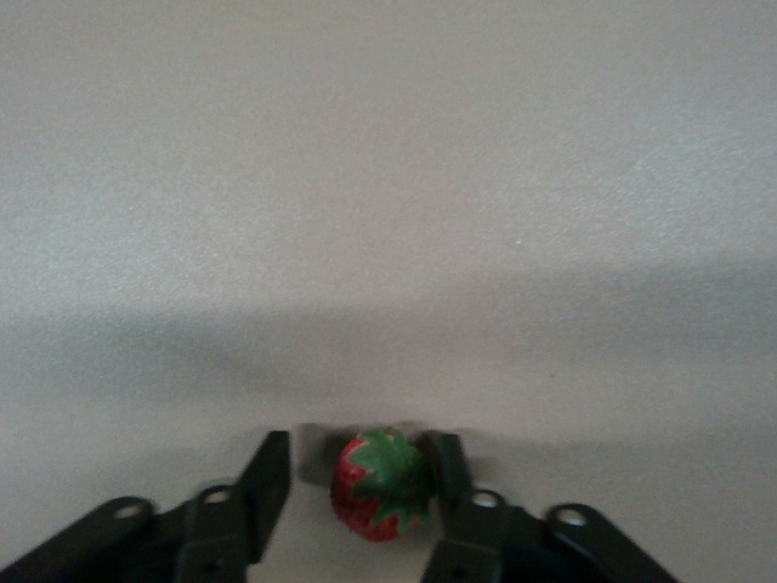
Estimate depth: the small red strawberry at 381,491. -> 13.1 cm
How broad is the small red strawberry at 381,491? -> 3.1 cm
